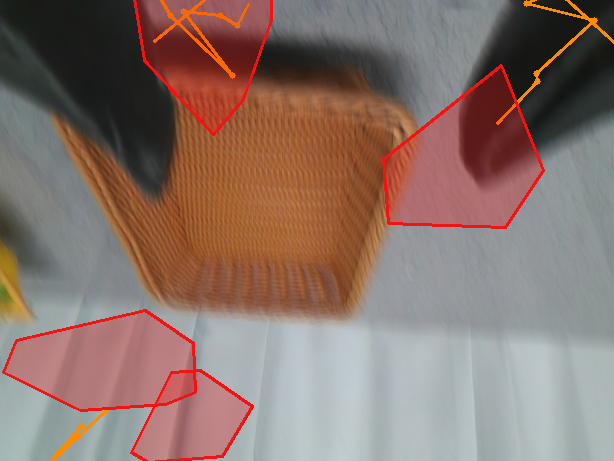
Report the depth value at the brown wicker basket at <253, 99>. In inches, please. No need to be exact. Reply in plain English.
Close to 11 inches.
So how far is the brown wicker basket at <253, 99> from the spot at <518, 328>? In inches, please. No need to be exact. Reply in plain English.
approx 24 inches
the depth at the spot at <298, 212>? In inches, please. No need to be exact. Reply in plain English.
About 19 inches.
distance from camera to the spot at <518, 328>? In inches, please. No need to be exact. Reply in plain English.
About 28 inches.
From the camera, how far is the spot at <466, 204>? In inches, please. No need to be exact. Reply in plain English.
About 18 inches.
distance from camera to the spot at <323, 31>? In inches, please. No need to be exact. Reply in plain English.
Approximately 12 inches.
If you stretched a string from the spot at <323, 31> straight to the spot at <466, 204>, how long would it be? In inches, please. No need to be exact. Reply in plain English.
About 9 inches apart.
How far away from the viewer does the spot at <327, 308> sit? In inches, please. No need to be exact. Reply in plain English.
Approximately 22 inches.
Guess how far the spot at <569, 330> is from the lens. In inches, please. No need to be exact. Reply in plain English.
The spot at <569, 330> sits about 28 inches away.
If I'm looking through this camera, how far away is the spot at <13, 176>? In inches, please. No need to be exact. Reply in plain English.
The spot at <13, 176> sits about 19 inches away.
